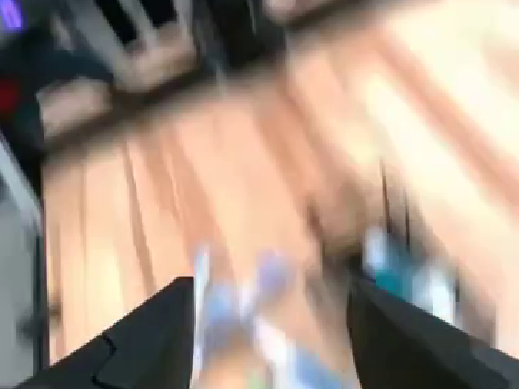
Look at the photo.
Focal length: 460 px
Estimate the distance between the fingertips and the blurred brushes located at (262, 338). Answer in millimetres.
352 mm

